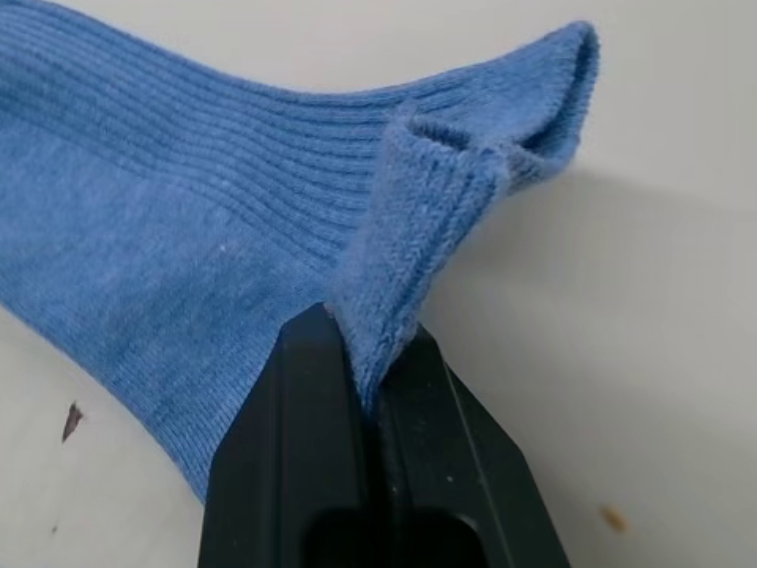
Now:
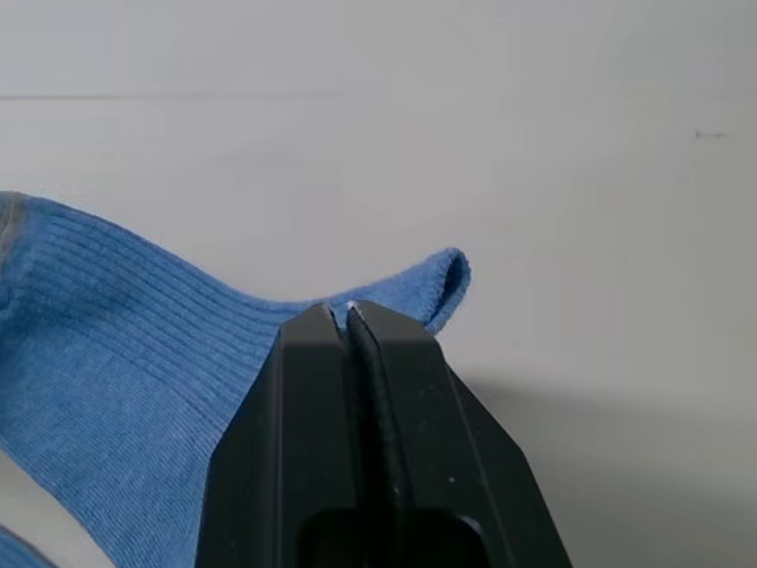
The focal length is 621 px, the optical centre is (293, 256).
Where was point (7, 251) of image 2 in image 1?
moved
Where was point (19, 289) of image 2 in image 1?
moved
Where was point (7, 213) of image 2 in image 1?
moved
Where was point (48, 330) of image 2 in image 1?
moved
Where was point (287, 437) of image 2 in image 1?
on the gripper
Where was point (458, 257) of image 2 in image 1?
moved
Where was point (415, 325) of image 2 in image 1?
on the gripper
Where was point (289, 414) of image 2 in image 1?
on the gripper
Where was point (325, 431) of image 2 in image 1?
on the gripper
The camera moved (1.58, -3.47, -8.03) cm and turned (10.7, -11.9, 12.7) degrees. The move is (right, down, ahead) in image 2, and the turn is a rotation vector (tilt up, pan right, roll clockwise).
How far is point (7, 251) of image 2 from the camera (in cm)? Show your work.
Same point in image 1: it moved, so can't triangulate
Depth by eye ≈ 18.8 cm
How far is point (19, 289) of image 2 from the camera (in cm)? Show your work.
Same point in image 1: it moved, so can't triangulate
Depth by eye ≈ 18.4 cm
